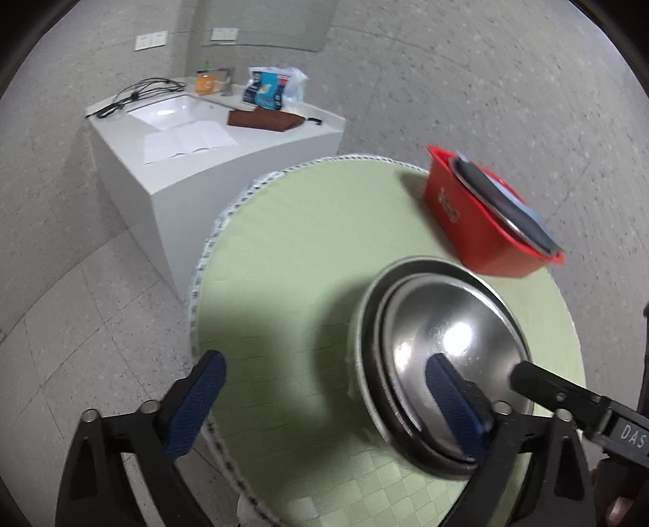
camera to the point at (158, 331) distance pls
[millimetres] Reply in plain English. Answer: From where the picture was taken, the point at (158, 331) is about 895 millimetres away.
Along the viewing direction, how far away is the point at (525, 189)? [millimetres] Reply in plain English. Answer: The point at (525, 189) is at a depth of 455 millimetres.
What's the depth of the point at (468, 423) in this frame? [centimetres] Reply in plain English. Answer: The point at (468, 423) appears at a camera distance of 6.7 centimetres.
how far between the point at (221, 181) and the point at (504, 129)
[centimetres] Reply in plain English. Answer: The distance separating the point at (221, 181) and the point at (504, 129) is roughly 64.8 centimetres.
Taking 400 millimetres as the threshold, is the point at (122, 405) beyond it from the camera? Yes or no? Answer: yes
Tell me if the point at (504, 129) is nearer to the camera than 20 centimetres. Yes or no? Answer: no
